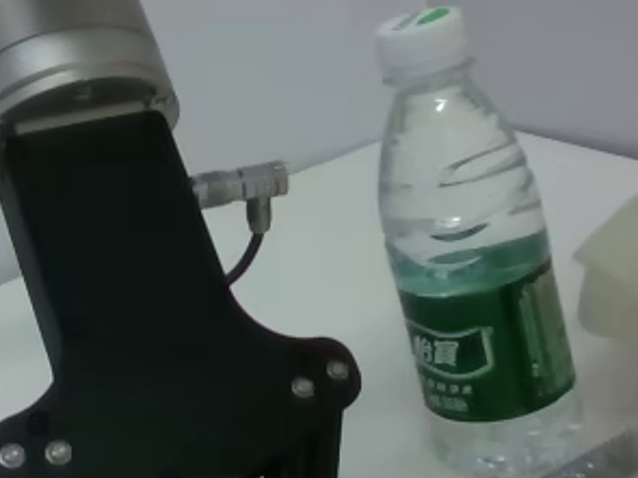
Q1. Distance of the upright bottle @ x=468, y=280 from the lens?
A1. 47.4 centimeters

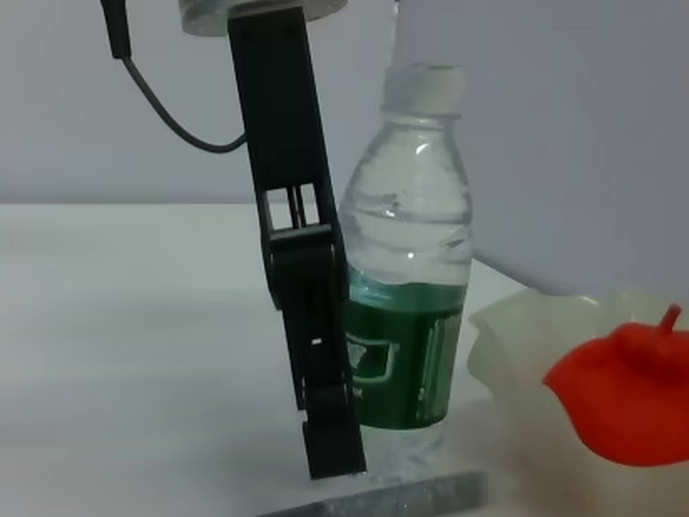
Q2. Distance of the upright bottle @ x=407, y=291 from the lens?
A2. 40.8 centimeters

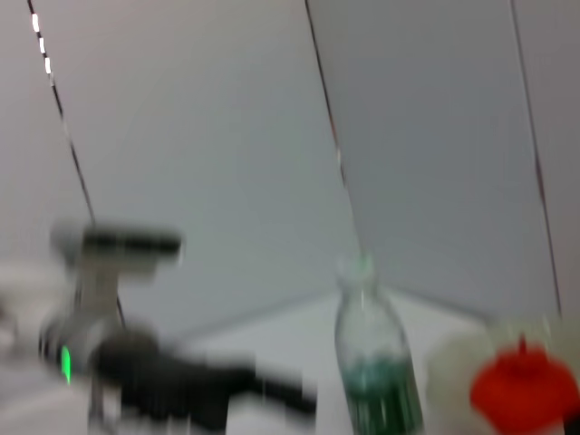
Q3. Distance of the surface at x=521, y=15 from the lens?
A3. 53.1 centimeters

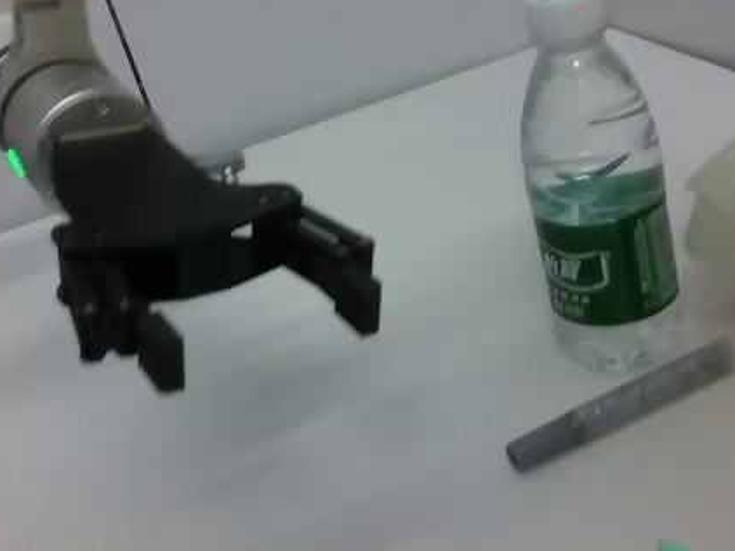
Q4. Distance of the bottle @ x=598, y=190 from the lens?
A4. 44.3 centimeters

